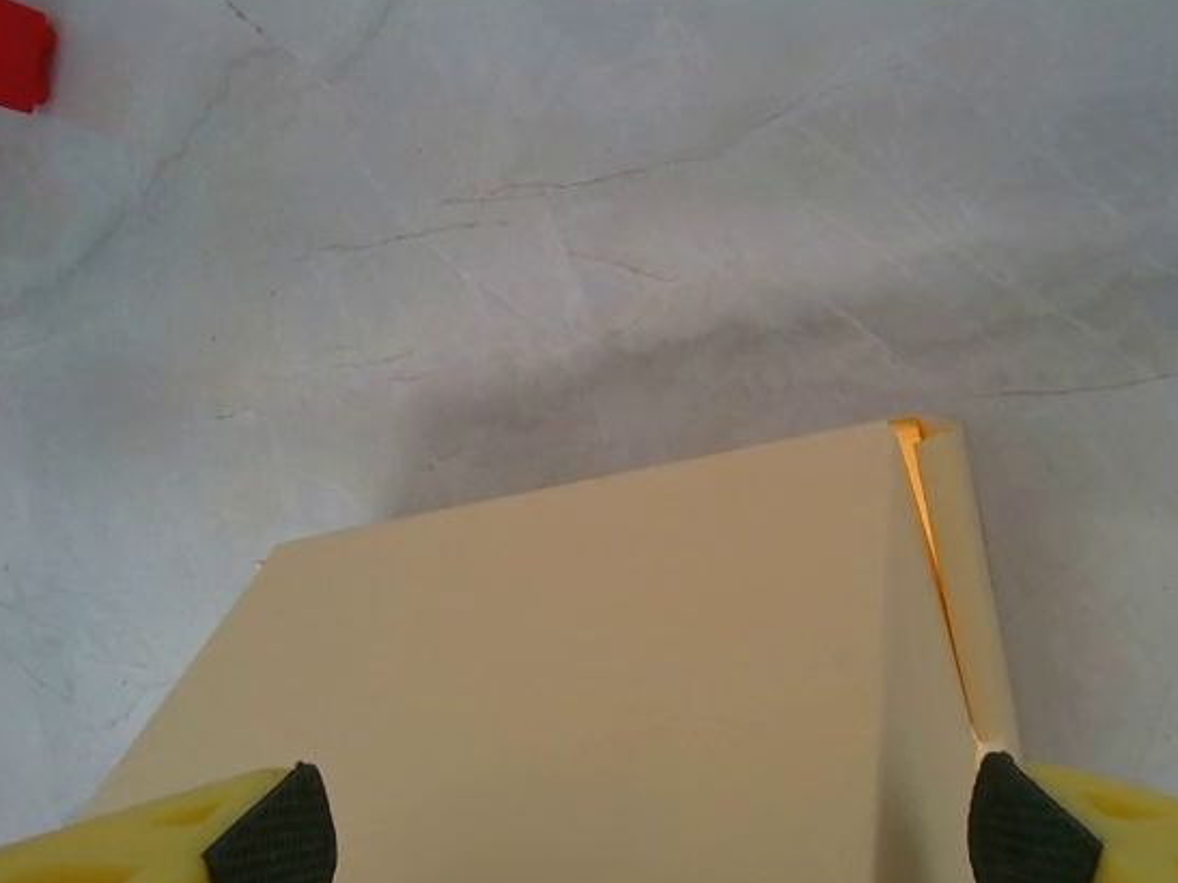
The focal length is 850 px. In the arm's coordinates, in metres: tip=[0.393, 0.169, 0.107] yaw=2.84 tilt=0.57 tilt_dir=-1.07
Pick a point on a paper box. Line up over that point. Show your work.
Paper box: at (606, 685)
Spot straight below the gripper: (682, 778)
Gap right in the image ≈ -0.017 m
Gap up in the image ≈ 0.006 m
Image right, in the arm's axes = (cos(yaw), sin(yaw)) = (cos(2.84), sin(2.84)) = (-0.955, 0.297)
Image up, in the arm's axes = (-sin(yaw), cos(yaw)) = (-0.297, -0.955)
Move = gap right × image right + gap up × image up = -0.017 × (-0.955, 0.297) + 0.006 × (-0.297, -0.955) = (0.014, -0.011) m
Goal = tip + move = (0.393, 0.169) + (0.014, -0.011) = (0.407, 0.158) m
Distance to move = √(0.014² + (-0.011)²) = 0.018 m
Already lined up (within 0.02 m)? 0.018 < 0.02, so yes
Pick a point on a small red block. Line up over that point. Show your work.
Small red block: at (1, 46)
Spot straight below the gripper: (682, 778)
Gap right in the image ≈ -0.253 m
Gap up in the image ≈ 0.164 m
Image right, in the arm's axes = (cos(yaw), sin(yaw)) = (cos(2.84), sin(2.84)) = (-0.955, 0.297)
Image up, in the arm's axes = (-sin(yaw), cos(yaw)) = (-0.297, -0.955)
Move = gap right × image right + gap up × image up = -0.253 × (-0.955, 0.297) + 0.164 × (-0.297, -0.955) = (0.193, -0.232) m
Goal = tip + move = (0.393, 0.169) + (0.193, -0.232) = (0.586, -0.063) m
Distance to move = √(0.193² + (-0.232)²) = 0.302 m
Already lined up (within 0.02 m)? 0.302 ≥ 0.02, so no
